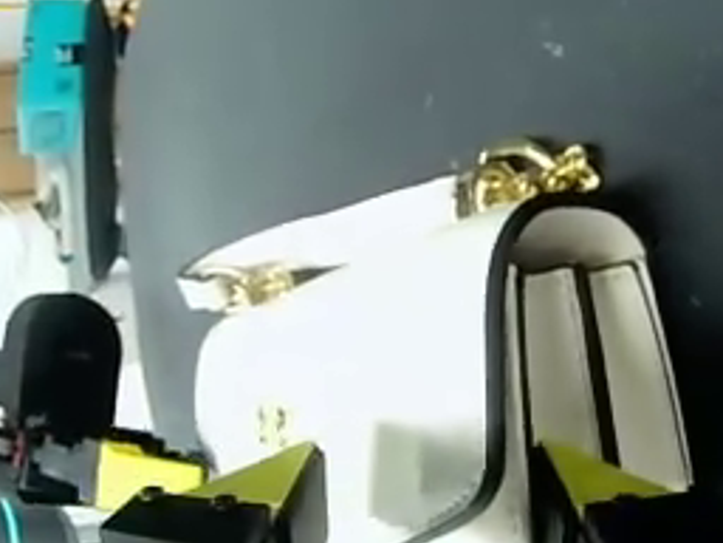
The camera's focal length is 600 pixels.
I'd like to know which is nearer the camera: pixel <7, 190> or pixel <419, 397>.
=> pixel <419, 397>
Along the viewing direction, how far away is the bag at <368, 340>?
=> 4.9 in
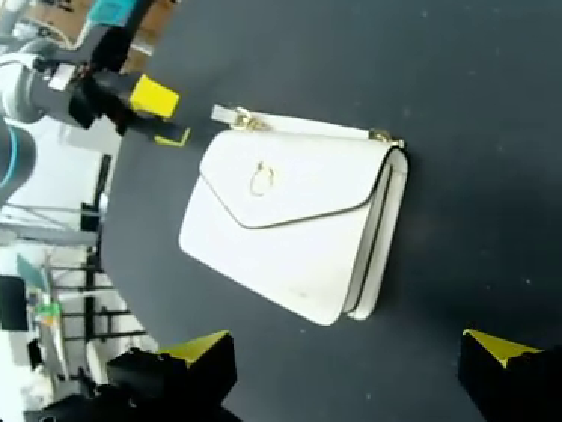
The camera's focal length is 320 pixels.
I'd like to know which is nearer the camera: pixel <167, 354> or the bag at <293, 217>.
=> pixel <167, 354>
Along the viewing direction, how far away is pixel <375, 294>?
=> 9.2 in
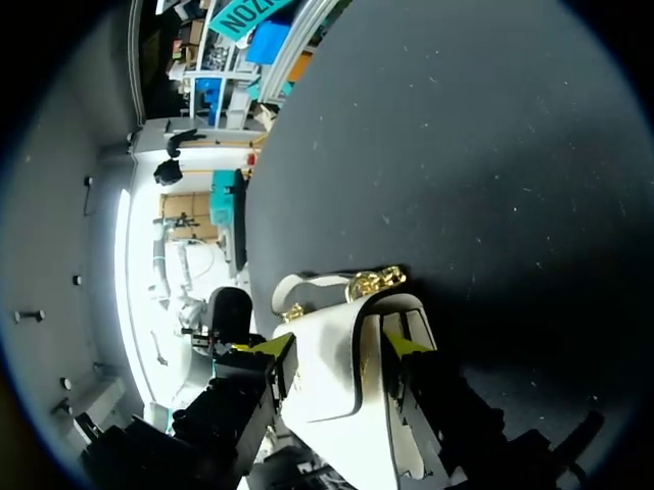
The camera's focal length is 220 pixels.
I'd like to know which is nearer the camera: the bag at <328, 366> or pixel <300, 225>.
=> the bag at <328, 366>
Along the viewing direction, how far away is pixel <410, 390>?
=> 2.4 in
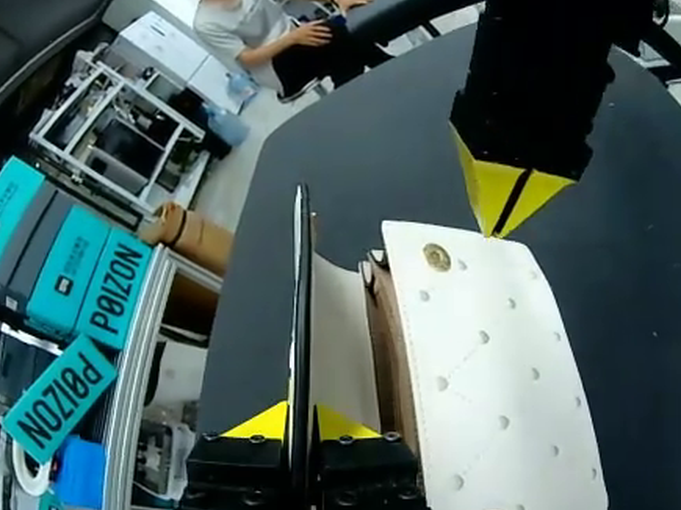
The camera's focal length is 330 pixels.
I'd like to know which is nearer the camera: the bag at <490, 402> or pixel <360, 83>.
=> the bag at <490, 402>
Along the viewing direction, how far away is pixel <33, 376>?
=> 26.1 in
